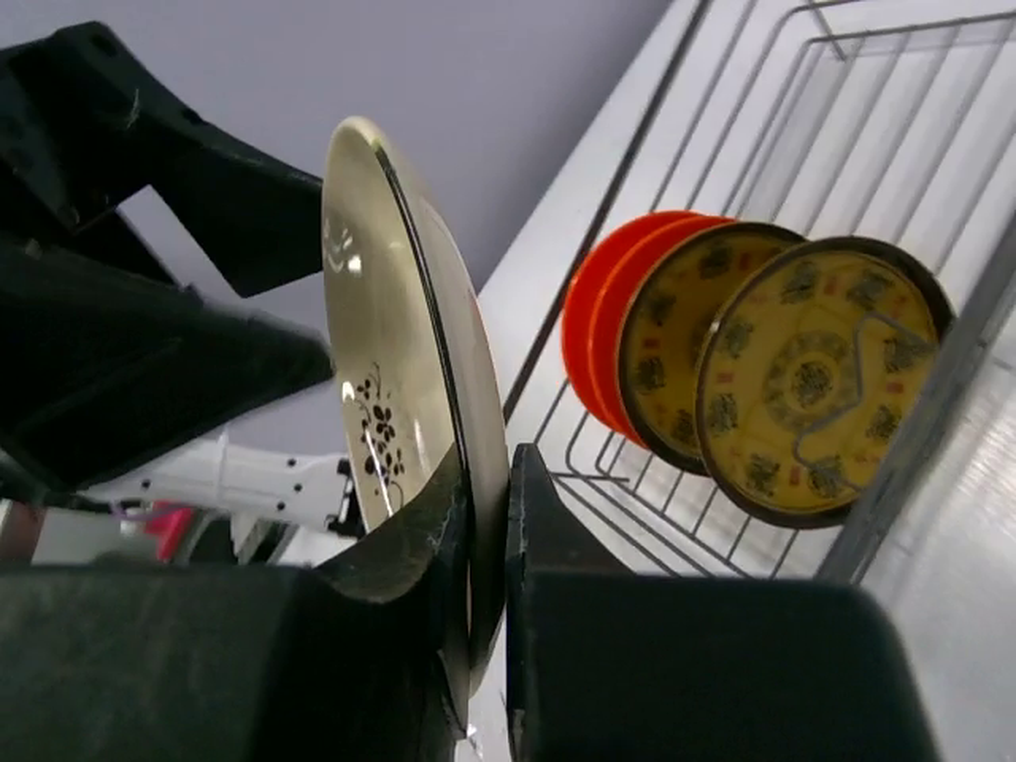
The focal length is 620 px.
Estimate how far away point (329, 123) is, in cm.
63.9
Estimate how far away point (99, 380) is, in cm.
14.7
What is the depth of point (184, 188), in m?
0.204
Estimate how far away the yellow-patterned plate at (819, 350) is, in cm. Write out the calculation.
Actual span ≈ 14.8 cm
Opposite edges: (736, 502), (880, 243)
Span in the image = √((880 - 736)² + (502 - 243)²) = 296 px
Distance = focal length · actual span / span in the image = 620 · 14.8 / 296 = 31.0 cm
